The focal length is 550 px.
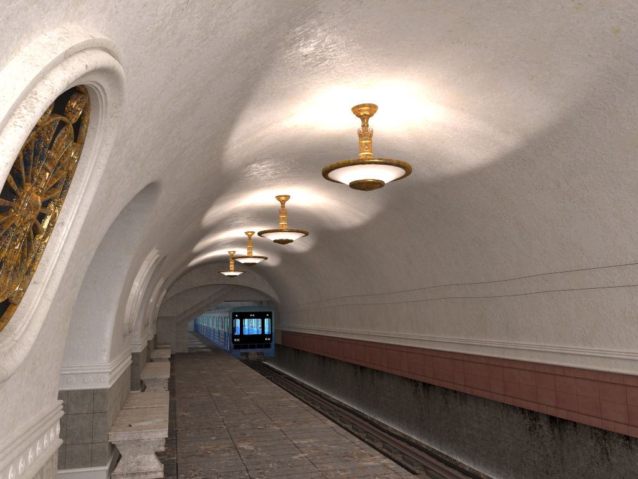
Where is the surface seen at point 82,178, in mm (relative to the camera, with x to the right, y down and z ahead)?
(-967, -248, 2260)

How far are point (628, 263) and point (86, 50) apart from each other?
236 inches

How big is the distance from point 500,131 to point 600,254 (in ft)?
5.98

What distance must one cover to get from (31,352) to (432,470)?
8.24 meters

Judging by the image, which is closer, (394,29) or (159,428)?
(394,29)

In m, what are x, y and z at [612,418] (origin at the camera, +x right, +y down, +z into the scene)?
(3.40, 2.07, 6.40)

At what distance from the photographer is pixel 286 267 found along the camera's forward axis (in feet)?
65.0

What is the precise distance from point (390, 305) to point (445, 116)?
7.07 metres

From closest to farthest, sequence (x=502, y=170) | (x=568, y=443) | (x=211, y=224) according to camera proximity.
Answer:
(x=502, y=170)
(x=568, y=443)
(x=211, y=224)

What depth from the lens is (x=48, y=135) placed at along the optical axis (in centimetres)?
179

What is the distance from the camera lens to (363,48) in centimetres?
472

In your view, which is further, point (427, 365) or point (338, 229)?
point (338, 229)

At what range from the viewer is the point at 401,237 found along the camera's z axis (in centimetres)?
1050

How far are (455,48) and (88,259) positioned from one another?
11.5ft

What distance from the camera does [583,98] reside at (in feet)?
16.6

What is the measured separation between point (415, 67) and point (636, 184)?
2457 mm

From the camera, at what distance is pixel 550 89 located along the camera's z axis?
514 centimetres

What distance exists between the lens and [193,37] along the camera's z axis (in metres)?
2.76

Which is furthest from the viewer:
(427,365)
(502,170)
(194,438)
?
(427,365)

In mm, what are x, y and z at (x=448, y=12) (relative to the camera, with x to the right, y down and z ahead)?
(1005, -1761, 4296)

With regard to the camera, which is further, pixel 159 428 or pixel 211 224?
pixel 211 224

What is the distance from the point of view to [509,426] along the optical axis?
850 centimetres

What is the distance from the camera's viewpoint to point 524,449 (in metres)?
8.14
